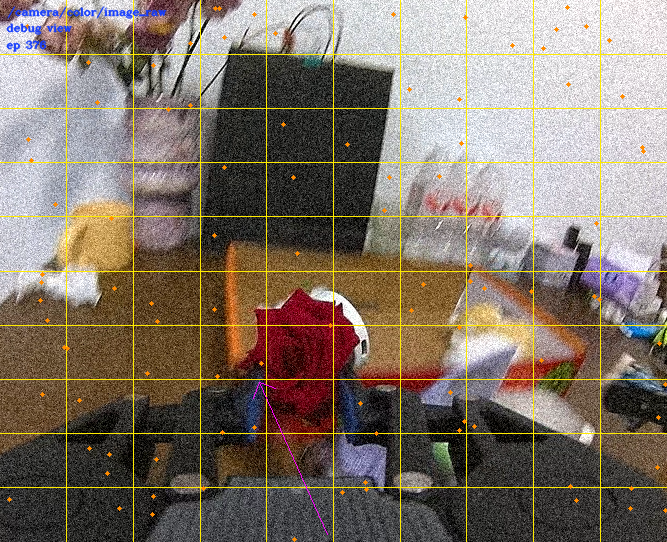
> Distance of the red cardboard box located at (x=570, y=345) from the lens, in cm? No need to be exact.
The z-distance from the camera to the red cardboard box located at (x=570, y=345) is 33cm.
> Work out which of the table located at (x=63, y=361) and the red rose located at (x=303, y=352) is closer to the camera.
Depth-wise, of the table located at (x=63, y=361) and the red rose located at (x=303, y=352), the nearer is the red rose.
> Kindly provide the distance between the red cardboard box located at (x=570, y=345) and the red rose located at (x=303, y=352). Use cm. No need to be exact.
The estimated distance from the red rose located at (x=303, y=352) to the red cardboard box located at (x=570, y=345) is 32cm.
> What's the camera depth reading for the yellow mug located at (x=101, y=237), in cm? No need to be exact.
The distance from the camera to the yellow mug located at (x=101, y=237) is 43cm.
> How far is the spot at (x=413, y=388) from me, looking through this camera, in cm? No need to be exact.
Judging by eye, the spot at (x=413, y=388) is 25cm from the camera.
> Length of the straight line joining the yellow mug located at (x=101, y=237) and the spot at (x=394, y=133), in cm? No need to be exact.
The yellow mug located at (x=101, y=237) and the spot at (x=394, y=133) are 53cm apart.
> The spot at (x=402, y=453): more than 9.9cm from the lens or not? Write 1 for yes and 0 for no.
0
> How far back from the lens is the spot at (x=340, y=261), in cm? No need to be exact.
From the lens, the spot at (x=340, y=261) is about 46cm away.
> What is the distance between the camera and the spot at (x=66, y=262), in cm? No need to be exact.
From the viewpoint of this photo, the spot at (x=66, y=262) is 38cm away.
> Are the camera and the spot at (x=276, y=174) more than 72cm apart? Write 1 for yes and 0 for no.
0
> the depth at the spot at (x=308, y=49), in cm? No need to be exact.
The z-distance from the camera to the spot at (x=308, y=49) is 59cm.
